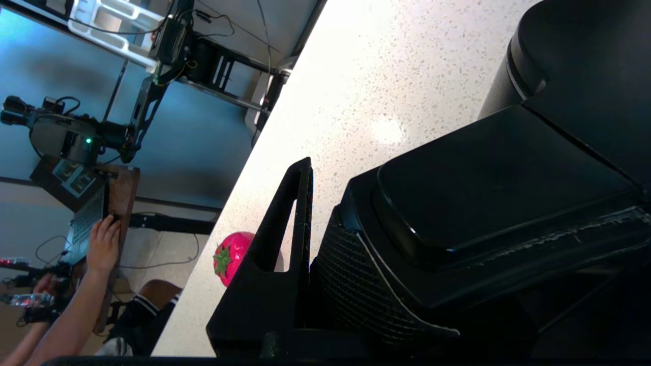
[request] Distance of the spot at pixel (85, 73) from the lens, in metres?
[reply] 1.272m.
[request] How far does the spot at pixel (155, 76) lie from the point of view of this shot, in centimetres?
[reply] 103.2cm.
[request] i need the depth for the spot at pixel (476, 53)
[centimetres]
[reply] 33.6cm.
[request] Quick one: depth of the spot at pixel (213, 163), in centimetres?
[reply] 184.3cm.
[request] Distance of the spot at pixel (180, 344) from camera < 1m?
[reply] Yes.
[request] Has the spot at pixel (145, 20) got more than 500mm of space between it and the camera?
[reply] Yes.
